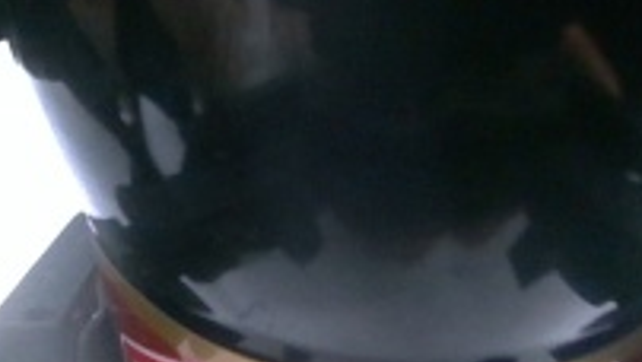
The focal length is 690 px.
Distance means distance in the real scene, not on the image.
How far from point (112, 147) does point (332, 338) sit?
0.97 inches

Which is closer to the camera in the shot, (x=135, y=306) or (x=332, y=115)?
(x=332, y=115)

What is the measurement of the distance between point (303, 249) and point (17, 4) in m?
0.03

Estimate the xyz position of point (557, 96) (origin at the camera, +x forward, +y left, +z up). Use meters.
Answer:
(0.048, -0.016, 0.006)

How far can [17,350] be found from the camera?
7.3cm

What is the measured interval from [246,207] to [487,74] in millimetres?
20

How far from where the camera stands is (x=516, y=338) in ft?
0.20

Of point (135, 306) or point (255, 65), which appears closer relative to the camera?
point (255, 65)

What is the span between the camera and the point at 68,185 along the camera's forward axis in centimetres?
31.8

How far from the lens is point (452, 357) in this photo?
6.1cm

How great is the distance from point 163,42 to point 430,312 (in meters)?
0.03

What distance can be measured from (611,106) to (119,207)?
4.1cm

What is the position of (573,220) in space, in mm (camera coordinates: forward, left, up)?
(54, -20, -3)

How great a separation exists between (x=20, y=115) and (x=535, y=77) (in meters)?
0.38

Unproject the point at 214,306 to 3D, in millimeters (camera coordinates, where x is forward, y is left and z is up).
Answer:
(62, 10, -11)

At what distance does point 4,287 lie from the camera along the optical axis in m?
0.26

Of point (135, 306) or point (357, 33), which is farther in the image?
point (135, 306)

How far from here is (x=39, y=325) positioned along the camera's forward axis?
7.4 centimetres

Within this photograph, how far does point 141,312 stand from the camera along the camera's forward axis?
0.226 ft

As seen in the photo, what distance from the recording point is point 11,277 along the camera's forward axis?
0.26m

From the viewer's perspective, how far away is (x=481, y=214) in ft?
0.17
